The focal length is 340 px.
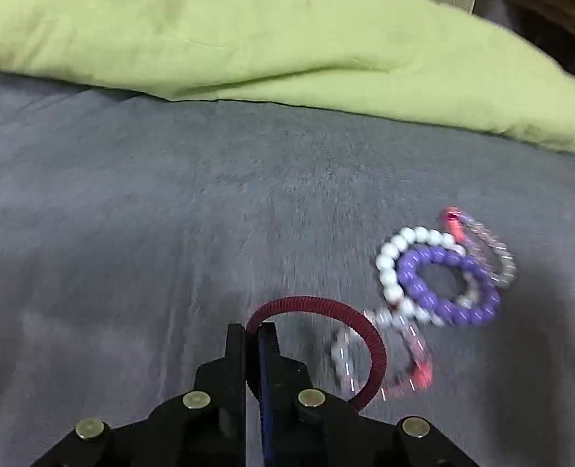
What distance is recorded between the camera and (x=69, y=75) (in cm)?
23.4

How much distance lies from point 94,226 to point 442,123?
1.004 ft

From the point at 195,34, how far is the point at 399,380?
0.281m

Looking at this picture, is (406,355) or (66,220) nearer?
(406,355)

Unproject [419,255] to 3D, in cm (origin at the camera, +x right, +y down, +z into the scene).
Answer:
(7.3, 1.1, 17.8)

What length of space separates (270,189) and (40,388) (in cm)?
17.0

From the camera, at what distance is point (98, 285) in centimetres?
15.2

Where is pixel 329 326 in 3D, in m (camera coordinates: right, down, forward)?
(0.020, 0.043, 0.154)

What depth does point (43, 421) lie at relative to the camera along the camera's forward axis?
103mm

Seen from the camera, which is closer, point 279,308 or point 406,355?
point 279,308

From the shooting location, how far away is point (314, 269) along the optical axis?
0.570 ft

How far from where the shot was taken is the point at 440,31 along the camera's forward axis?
309 mm

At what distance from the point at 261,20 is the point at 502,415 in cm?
33.2

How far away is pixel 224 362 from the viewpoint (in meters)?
0.096

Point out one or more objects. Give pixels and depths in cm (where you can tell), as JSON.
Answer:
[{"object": "clear pink bracelet", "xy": [483, 243]}, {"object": "small clear bracelet", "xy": [416, 344]}, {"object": "green duvet", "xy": [235, 33], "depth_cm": 24.7}, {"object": "dark red bangle", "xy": [334, 312]}, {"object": "white bead bracelet", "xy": [392, 265]}, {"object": "purple bead bracelet", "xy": [447, 290]}]

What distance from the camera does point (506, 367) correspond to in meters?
0.146

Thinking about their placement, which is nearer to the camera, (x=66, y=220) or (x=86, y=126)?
(x=66, y=220)

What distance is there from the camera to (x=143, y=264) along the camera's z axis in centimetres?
16.3
